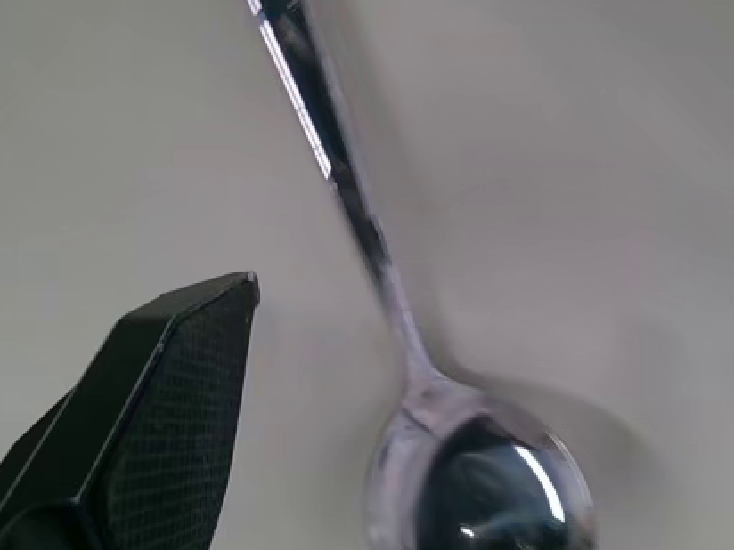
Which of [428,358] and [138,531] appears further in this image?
[428,358]

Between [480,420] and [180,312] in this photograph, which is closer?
[180,312]

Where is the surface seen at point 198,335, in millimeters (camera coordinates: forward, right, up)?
(80, -19, -7)

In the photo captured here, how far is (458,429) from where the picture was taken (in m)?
0.13

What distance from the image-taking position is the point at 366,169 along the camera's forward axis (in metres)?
0.12

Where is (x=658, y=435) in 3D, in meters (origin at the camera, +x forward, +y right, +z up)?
(0.137, 0.058, -0.032)

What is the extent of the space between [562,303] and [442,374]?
27 mm

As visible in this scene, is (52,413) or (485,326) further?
(485,326)

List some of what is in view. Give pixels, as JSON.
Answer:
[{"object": "metal spoon", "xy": [476, 520]}]

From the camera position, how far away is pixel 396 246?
125mm

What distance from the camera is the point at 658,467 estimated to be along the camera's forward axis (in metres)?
0.14

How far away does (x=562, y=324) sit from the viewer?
0.13 metres

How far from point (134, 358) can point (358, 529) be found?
73 millimetres

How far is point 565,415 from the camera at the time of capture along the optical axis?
13.7 centimetres

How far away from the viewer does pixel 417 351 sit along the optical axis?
130 mm

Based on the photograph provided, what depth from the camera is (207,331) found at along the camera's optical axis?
0.272ft

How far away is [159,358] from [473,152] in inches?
2.88
